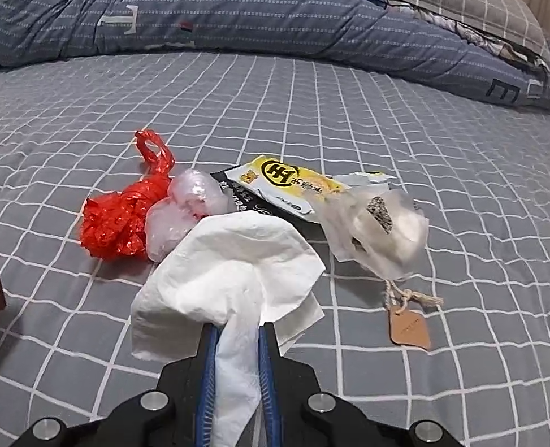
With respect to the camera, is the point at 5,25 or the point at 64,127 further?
the point at 5,25

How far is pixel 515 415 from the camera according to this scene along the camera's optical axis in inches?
7.29

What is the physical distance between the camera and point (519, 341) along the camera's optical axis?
0.787 ft

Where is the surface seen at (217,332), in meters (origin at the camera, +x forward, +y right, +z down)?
(0.113, -0.019, 0.037)

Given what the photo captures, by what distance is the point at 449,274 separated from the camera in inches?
11.72

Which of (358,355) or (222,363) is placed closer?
(222,363)

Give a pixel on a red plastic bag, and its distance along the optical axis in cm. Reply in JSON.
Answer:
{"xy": [120, 221], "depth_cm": 25.0}

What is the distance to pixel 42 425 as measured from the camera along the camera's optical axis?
5.2 centimetres

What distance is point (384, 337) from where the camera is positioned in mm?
235

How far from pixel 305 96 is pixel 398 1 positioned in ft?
1.734

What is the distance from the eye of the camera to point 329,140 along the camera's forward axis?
478mm

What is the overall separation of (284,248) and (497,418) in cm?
21.3

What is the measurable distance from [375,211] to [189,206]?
6.09 inches

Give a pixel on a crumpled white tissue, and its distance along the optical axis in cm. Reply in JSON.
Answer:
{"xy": [233, 267], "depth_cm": 12.5}

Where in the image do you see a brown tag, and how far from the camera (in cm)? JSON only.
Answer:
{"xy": [408, 329], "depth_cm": 24.1}

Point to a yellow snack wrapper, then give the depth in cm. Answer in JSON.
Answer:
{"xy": [289, 182], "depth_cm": 36.6}

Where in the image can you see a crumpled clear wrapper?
[380, 227]

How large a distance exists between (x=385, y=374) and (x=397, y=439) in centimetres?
16.2

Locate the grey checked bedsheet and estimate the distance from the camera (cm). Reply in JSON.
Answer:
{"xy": [487, 278], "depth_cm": 29.9}

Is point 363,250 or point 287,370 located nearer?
point 287,370

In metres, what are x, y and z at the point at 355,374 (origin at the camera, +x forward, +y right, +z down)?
(0.209, 0.054, 0.097)

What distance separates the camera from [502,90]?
81.1 cm

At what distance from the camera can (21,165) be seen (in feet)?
1.228
